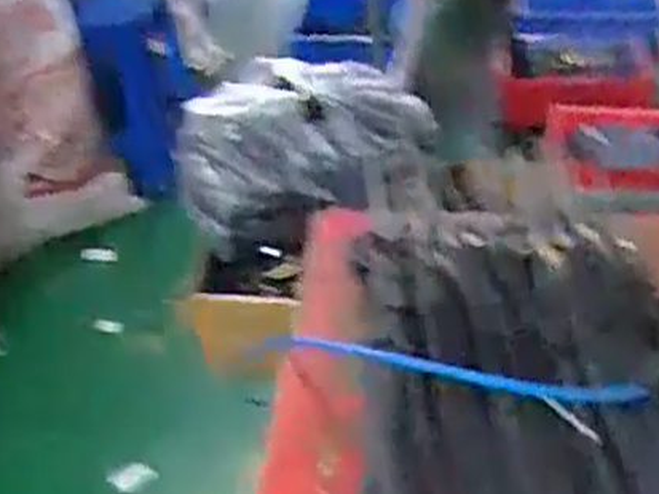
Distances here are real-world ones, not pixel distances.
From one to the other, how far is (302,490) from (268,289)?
60.8cm

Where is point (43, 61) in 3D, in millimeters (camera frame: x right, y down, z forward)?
(-705, -459, 2626)

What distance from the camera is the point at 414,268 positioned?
1.195 meters

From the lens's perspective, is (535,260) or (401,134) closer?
(535,260)

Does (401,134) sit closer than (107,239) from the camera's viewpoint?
Yes

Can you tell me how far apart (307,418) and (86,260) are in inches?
58.65

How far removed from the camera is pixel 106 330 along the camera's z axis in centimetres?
231.7

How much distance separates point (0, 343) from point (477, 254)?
156.5 cm

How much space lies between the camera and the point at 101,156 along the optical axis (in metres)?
2.921

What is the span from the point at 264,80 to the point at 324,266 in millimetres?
330

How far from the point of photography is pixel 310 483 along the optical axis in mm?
975

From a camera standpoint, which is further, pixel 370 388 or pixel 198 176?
pixel 198 176

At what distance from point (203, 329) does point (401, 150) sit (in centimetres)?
39.8

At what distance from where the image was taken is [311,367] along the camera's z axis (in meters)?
1.095

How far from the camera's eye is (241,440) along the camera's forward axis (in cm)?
192.7

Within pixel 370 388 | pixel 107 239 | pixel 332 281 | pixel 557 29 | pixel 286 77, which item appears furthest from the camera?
pixel 557 29

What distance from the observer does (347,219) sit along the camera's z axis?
1272 millimetres

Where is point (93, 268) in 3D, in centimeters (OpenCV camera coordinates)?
(-55.4, 5.0, 249.7)

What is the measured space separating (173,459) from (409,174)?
30.63 inches

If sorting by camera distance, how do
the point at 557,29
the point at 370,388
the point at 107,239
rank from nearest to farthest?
the point at 370,388
the point at 107,239
the point at 557,29

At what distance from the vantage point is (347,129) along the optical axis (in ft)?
5.042

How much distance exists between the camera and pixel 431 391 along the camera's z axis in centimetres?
98.8

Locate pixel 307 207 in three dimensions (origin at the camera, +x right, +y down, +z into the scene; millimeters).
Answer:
(-32, -55, 1510)
